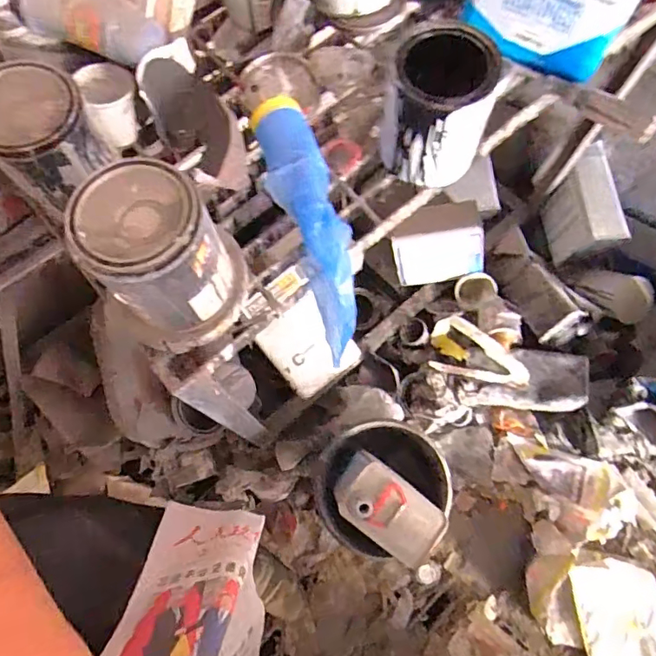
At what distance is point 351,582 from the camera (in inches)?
45.82

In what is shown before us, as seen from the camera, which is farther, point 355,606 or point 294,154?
point 355,606

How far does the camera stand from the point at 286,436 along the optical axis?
3.811 feet

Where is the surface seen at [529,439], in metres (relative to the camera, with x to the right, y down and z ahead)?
(0.480, 0.265, 1.214)

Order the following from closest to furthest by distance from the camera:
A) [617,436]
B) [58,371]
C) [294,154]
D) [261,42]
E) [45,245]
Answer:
[294,154] → [261,42] → [45,245] → [58,371] → [617,436]

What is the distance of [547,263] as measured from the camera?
1225mm

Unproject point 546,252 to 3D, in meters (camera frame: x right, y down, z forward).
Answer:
(0.544, -0.187, 1.271)

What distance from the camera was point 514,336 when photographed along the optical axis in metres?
1.144

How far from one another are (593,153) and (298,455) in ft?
3.094

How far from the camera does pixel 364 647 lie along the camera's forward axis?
1.130 metres

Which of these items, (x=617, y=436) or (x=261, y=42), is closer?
(x=261, y=42)

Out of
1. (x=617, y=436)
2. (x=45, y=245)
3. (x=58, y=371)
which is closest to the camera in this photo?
(x=45, y=245)

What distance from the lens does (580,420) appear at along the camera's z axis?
3.960ft

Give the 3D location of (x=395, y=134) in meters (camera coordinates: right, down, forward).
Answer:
(0.070, -0.203, 0.533)

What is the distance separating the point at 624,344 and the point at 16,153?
4.011 ft

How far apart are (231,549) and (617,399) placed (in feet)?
3.064

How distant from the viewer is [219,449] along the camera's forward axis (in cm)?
119.1

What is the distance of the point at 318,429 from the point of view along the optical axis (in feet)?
3.732

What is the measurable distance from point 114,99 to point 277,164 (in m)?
0.194

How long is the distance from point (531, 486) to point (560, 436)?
0.450ft

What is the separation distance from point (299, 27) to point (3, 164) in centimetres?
39.5

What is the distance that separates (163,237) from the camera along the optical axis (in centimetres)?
39.4

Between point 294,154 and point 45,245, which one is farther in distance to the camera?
point 45,245
